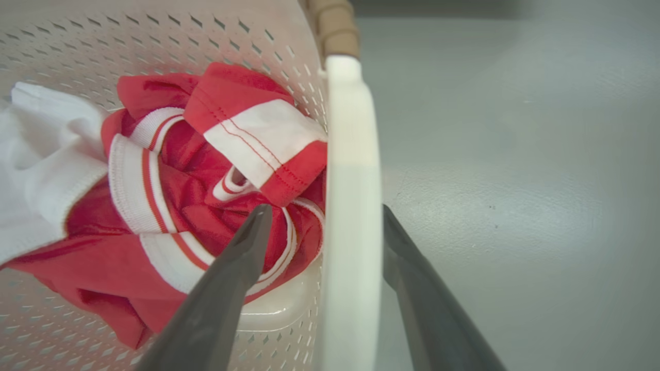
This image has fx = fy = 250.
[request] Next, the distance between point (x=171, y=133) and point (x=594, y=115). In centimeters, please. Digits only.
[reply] 28.0
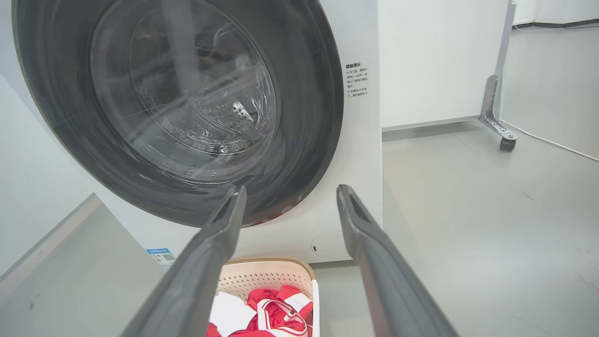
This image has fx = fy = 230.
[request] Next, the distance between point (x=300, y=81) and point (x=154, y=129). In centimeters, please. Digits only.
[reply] 30.2
